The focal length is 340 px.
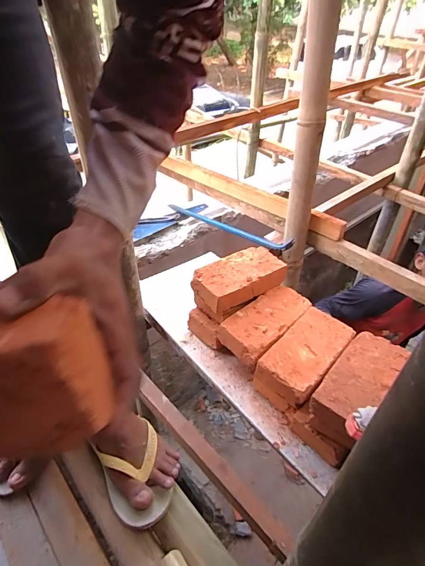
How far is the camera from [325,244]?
1159 mm

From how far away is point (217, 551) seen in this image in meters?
0.511

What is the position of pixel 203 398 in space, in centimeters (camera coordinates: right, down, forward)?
(-6.5, 81.2, 241.1)

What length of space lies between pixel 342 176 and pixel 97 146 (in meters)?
1.875

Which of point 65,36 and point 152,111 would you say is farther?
point 65,36

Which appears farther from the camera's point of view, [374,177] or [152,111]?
[374,177]

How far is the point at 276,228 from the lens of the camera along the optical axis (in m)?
1.292

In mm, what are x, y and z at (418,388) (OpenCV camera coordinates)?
(96, 49, 160)

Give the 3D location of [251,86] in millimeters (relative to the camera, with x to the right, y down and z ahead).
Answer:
(237, -1187, 2069)

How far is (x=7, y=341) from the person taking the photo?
0.177 meters

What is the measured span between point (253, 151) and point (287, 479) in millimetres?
2126

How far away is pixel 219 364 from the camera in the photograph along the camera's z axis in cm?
76.7

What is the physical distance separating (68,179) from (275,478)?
2249 millimetres

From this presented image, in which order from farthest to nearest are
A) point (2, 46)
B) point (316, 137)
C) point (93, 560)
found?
point (316, 137), point (93, 560), point (2, 46)

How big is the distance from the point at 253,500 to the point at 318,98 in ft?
3.135

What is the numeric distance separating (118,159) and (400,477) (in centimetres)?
28.7

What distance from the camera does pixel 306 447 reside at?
62.8 centimetres

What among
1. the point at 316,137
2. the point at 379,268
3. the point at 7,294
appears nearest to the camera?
the point at 7,294

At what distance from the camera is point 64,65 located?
1.611 feet

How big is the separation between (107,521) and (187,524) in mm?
130

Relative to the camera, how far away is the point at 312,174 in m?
1.039

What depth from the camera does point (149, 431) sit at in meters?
0.596

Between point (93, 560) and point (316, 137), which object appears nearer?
point (93, 560)
